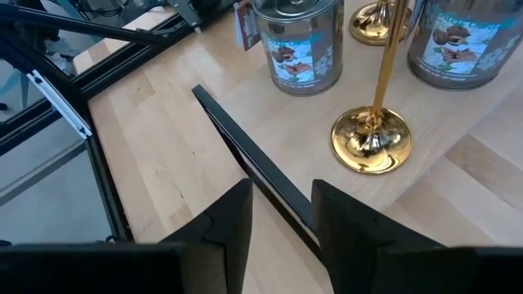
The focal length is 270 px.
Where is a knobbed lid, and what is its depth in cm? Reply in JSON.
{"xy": [282, 12], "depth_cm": 20.0}
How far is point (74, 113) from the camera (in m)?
0.52
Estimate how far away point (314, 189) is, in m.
0.10
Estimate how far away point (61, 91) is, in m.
0.54
